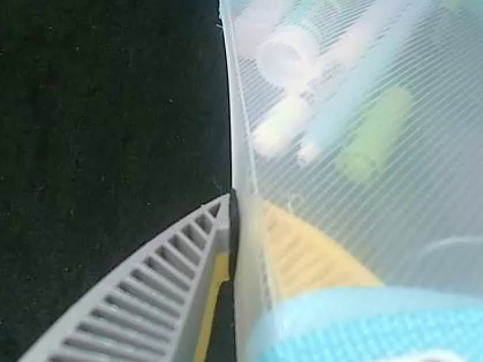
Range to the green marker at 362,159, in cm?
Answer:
22.1
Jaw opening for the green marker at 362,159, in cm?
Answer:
1.7
